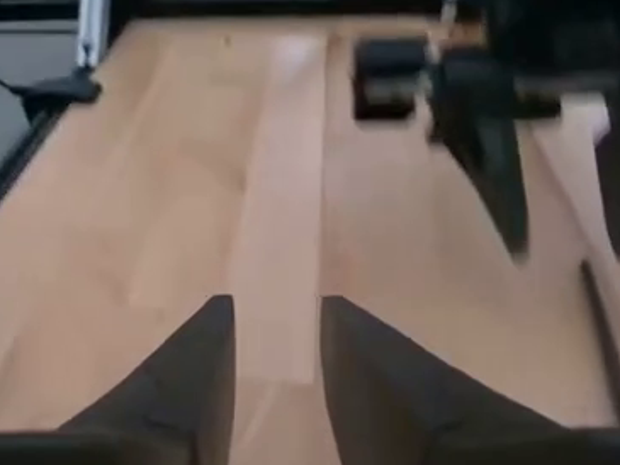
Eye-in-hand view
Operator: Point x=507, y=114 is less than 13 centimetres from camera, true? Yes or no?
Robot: no
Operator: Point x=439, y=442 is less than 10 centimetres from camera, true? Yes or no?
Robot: yes
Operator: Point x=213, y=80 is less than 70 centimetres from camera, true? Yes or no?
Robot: yes
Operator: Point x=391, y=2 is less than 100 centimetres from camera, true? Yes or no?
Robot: yes
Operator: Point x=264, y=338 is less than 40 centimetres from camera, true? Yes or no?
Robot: yes
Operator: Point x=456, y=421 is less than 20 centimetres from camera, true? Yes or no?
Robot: yes
